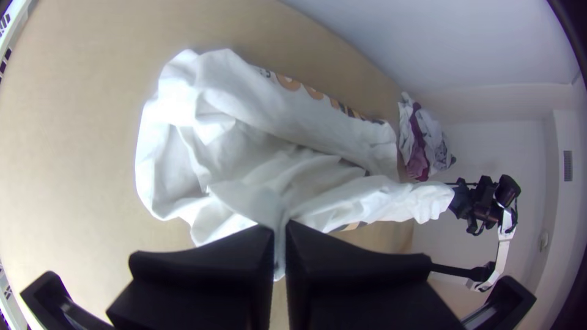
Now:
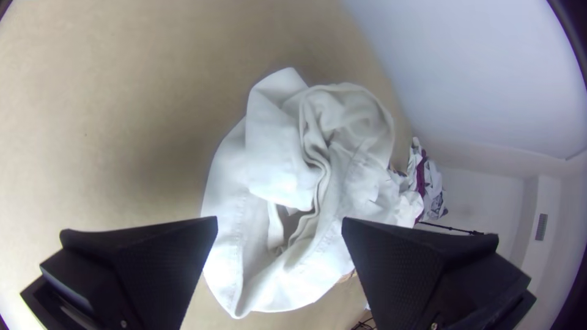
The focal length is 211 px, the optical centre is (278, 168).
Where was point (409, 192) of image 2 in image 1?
[385, 135]
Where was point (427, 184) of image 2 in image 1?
[424, 135]
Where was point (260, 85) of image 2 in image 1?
[171, 61]
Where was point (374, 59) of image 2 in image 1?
[307, 22]
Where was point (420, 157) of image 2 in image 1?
[411, 110]
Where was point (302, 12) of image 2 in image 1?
[205, 10]
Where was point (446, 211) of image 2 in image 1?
[453, 159]
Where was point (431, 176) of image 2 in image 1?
[426, 125]
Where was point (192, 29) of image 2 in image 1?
[126, 48]
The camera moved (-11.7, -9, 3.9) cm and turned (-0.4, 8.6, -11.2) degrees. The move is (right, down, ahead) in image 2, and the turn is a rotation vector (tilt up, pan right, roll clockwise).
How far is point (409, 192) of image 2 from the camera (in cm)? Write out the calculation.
Match in image 1: (385, 135)
Lens distortion: too large to triangulate
Depth by eye: about 41.3 cm
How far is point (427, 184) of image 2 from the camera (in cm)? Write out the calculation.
Match in image 1: (424, 135)
Lens distortion: too large to triangulate
Depth by eye: about 64.1 cm
